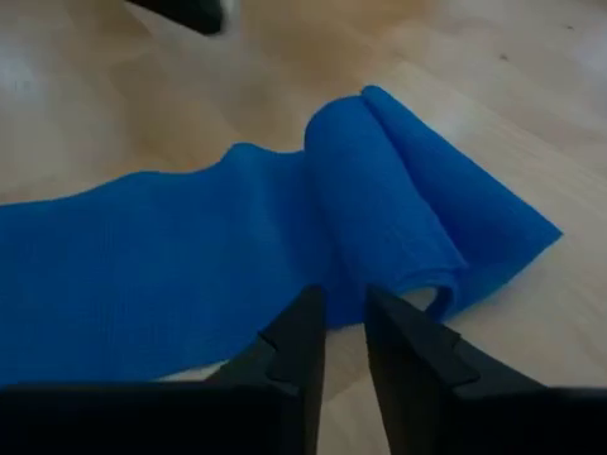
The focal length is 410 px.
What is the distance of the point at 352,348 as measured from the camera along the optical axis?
0.150 meters

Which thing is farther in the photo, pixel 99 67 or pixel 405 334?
pixel 99 67

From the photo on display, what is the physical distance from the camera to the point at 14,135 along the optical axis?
0.808 feet

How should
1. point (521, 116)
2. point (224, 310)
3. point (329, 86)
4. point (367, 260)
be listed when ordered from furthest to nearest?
point (329, 86)
point (521, 116)
point (224, 310)
point (367, 260)

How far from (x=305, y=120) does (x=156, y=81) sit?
11.4cm

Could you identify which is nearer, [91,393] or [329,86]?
[91,393]

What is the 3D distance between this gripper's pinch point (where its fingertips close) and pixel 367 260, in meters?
0.030

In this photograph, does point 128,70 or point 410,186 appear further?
point 128,70

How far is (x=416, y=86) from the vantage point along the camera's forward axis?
25.6cm

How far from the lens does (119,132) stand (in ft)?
0.798

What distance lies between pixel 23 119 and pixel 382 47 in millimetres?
243

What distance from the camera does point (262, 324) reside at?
157 millimetres

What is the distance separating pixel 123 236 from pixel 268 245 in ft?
0.223

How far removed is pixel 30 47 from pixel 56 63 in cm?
4.1

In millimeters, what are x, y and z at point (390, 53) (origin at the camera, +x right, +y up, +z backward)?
(60, 121, -283)

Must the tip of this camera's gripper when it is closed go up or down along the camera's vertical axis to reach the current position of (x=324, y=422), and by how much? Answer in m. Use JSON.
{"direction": "down", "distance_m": 0.046}

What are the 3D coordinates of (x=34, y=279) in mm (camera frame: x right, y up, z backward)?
(-116, -23, -176)

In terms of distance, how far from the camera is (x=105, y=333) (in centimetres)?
15.8

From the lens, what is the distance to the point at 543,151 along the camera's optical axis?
213mm

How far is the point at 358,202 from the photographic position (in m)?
0.151

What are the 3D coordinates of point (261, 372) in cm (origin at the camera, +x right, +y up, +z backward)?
(-0.6, -2.1, -6.0)

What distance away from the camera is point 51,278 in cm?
17.6

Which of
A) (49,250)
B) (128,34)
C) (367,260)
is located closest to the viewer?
(367,260)

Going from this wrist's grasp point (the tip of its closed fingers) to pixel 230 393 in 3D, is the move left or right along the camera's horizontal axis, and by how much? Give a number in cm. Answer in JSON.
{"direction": "left", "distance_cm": 1.7}

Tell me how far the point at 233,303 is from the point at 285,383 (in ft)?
0.362

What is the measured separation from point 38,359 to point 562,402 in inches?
6.84

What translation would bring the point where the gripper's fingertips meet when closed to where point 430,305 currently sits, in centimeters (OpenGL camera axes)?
(3.4, -0.9, -3.6)
